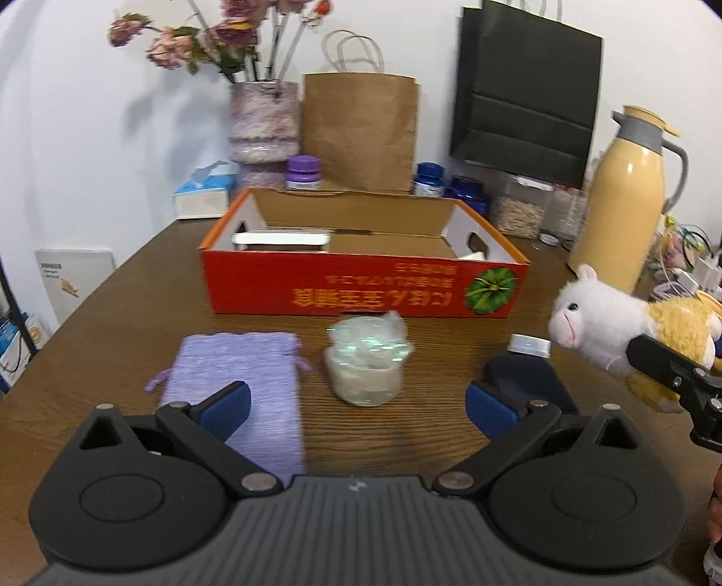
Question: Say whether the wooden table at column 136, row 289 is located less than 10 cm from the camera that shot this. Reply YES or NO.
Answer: NO

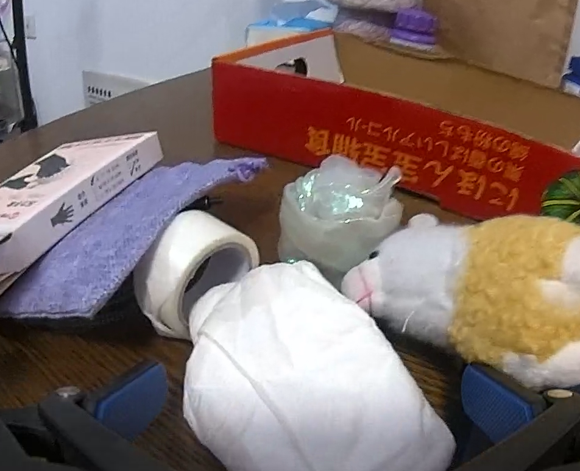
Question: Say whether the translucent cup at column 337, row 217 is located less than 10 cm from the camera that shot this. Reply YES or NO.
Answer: NO

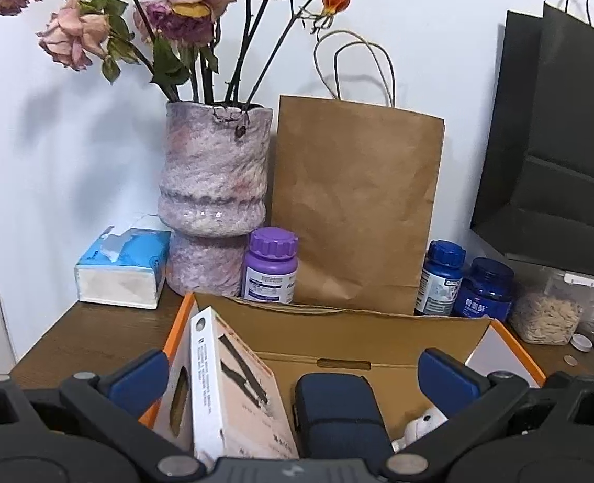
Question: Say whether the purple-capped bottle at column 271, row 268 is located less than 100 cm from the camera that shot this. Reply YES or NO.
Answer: YES

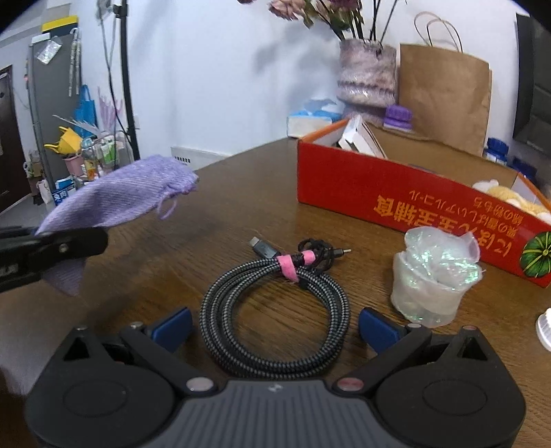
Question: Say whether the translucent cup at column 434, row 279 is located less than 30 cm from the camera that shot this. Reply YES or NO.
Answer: YES

